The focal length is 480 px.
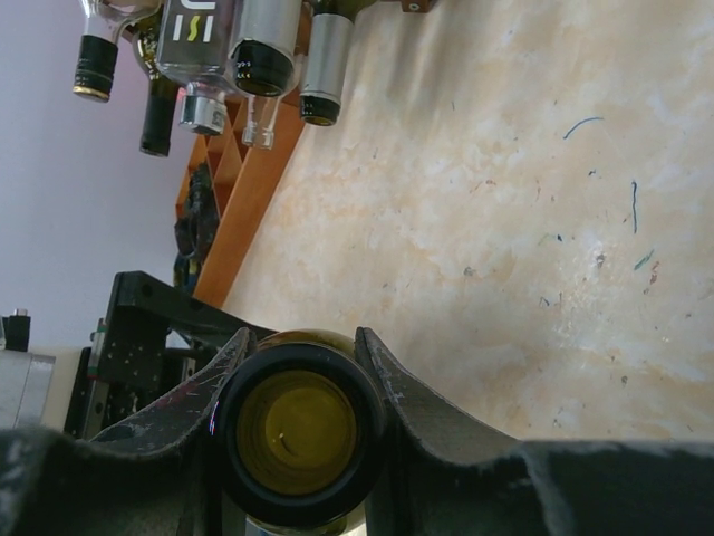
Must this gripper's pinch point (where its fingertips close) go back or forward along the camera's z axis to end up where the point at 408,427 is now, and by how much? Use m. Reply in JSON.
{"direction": "back", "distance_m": 0.072}

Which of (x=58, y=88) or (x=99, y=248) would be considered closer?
(x=58, y=88)

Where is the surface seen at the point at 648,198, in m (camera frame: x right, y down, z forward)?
(0.131, -0.031, 0.226)

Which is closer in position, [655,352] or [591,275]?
[655,352]

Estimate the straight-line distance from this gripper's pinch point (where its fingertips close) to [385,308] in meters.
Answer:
0.231

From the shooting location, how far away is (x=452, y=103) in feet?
1.123

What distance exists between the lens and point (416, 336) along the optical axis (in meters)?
0.343

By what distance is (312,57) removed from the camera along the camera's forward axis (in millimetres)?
329

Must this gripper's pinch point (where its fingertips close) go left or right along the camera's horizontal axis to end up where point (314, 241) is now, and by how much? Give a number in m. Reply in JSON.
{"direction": "left", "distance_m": 0.030}

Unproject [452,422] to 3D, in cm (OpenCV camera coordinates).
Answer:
(1.5, 2.5, 7.8)

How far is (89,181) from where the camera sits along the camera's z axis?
806 mm

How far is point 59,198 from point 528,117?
0.794 meters

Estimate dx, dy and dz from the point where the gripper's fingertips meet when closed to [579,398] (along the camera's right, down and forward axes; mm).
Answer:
(121, 41, 91)

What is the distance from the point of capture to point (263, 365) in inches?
3.54

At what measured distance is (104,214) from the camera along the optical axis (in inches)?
32.98

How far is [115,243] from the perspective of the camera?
0.867 metres

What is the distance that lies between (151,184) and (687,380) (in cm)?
85.5

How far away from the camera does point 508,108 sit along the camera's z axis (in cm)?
30.0

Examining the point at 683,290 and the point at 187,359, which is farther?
the point at 187,359

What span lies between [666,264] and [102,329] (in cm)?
27.9

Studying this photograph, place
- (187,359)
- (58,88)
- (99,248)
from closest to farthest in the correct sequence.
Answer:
1. (187,359)
2. (58,88)
3. (99,248)

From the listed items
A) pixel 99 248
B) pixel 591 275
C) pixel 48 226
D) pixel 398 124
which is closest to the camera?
pixel 591 275

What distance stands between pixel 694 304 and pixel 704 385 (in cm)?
3.2

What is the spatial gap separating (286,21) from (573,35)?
15.7 cm

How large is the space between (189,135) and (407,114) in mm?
598

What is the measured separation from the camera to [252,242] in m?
0.630

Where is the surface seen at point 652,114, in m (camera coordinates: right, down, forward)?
(0.134, -0.070, 0.230)
